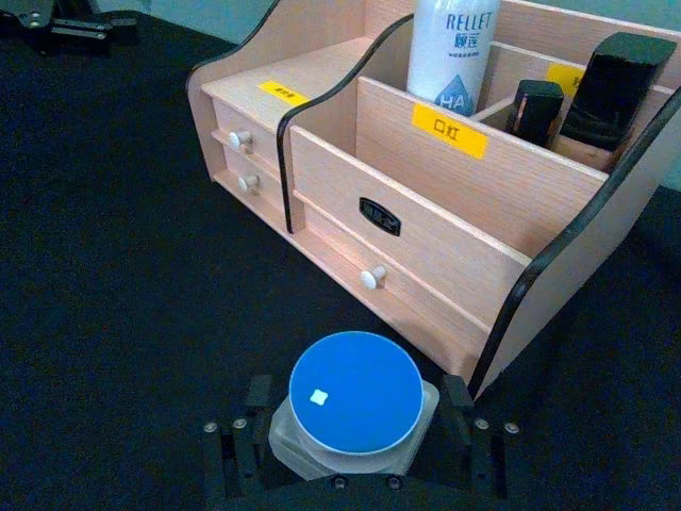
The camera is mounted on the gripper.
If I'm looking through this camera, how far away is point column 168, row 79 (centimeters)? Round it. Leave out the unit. 54
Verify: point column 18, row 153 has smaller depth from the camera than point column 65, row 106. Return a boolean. true
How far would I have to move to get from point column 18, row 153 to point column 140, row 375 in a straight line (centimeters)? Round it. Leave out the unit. 31
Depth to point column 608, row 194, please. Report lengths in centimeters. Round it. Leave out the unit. 17
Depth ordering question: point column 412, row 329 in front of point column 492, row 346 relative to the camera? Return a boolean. false
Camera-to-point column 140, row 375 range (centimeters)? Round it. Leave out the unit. 23
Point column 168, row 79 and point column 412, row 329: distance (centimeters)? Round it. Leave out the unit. 48
